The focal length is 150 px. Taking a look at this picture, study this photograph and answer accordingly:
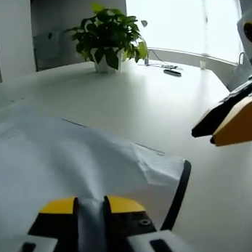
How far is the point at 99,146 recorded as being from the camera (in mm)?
180

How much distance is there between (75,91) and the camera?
42.5 centimetres

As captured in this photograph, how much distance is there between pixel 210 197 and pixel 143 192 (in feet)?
0.251

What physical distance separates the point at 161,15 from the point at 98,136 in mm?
2368

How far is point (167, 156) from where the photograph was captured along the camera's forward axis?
0.178m

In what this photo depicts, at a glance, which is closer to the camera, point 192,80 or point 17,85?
point 17,85

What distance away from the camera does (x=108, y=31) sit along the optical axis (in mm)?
588

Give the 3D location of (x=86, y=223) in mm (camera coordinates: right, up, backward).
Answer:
(-26, -72, -94)

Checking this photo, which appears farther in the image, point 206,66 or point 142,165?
point 206,66

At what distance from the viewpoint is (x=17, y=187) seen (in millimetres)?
106

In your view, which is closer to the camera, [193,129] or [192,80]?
[193,129]

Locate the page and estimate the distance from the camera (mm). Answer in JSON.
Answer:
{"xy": [75, 165], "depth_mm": 150}

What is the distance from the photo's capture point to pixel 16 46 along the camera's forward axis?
1875 mm

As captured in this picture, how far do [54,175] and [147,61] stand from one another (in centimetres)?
121.2

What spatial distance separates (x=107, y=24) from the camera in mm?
591

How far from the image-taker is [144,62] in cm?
127.1

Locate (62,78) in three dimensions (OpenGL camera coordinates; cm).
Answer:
(-27.8, 22.1, -62.6)

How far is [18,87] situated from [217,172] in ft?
2.306
